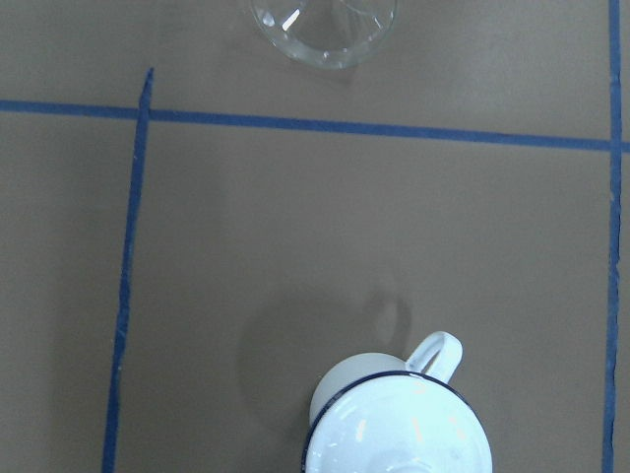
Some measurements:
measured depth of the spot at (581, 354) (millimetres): 369
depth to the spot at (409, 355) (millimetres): 366
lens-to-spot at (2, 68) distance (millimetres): 372
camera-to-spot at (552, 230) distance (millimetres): 376
